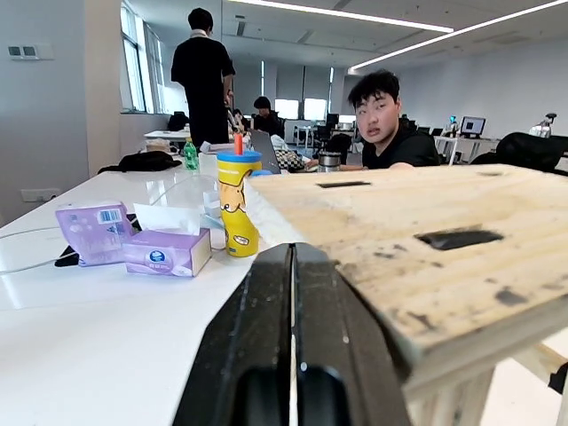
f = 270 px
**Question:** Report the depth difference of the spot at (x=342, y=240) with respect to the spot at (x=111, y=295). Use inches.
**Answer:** -12.4

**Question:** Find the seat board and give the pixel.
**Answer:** (x=418, y=230)

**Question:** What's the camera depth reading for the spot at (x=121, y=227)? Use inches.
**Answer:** 19.2

